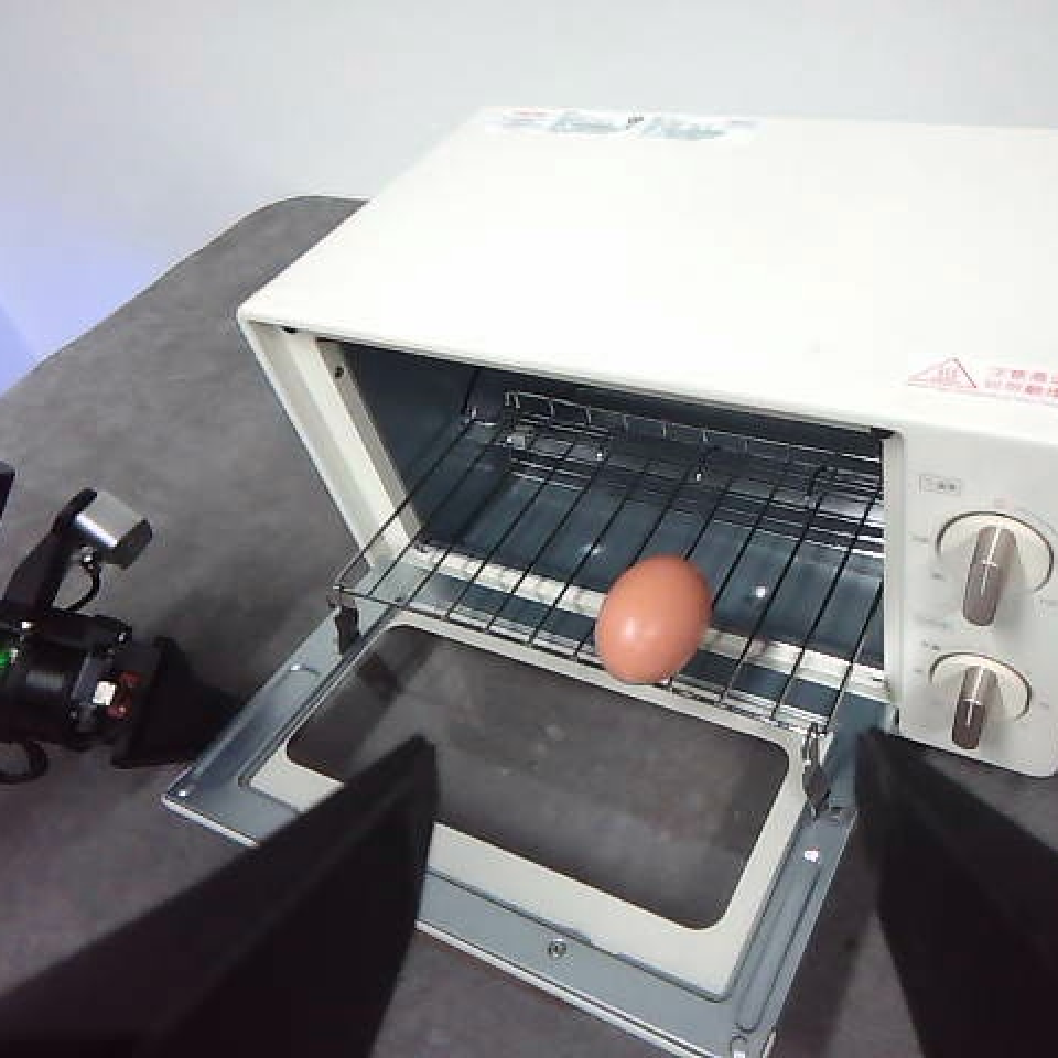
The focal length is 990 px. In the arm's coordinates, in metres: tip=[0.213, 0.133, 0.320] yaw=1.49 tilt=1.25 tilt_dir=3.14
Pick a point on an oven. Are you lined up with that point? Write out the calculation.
Oven: at (847, 245)
Spot straight below the gripper: below the image
Error right in the image ≈ 0.063 m
Error up in the image ≈ 0.293 m
Image right, in the arm's axes = (cos(yaw), sin(yaw)) = (cos(1.49), sin(1.49)) = (0.081, 0.997)
Image up, in the arm's axes = (-sin(yaw), cos(yaw)) = (-0.997, 0.081)
Move = error right × image right + error up × image up = 0.063 × (0.081, 0.997) + 0.293 × (-0.997, 0.081) = (-0.287, 0.087) m
New position = tip + move = (0.213, 0.133) + (-0.287, 0.087) = (-0.074, 0.220) m
Length of the move = √((-0.287)² + 0.087²) = 0.300 m
Lined up (within 0.02 m)? 0.300 ≥ 0.02, so no
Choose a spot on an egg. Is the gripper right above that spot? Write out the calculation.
Egg: at (653, 616)
Spot straight below the gripper: below the image
Error right in the image ≈ -0.036 m
Error up in the image ≈ 0.214 m
Image right, in the arm's axes = (cos(yaw), sin(yaw)) = (cos(1.49), sin(1.49)) = (0.081, 0.997)
Image up, in the arm's axes = (-sin(yaw), cos(yaw)) = (-0.997, 0.081)
Move = error right × image right + error up × image up = -0.036 × (0.081, 0.997) + 0.214 × (-0.997, 0.081) = (-0.216, -0.019) m
New position = tip + move = (0.213, 0.133) + (-0.216, -0.019) = (-0.003, 0.114) m
Length of the move = √((-0.216)² + (-0.019)²) = 0.217 m
Lined up (within 0.02 m)? 0.217 ≥ 0.02, so no
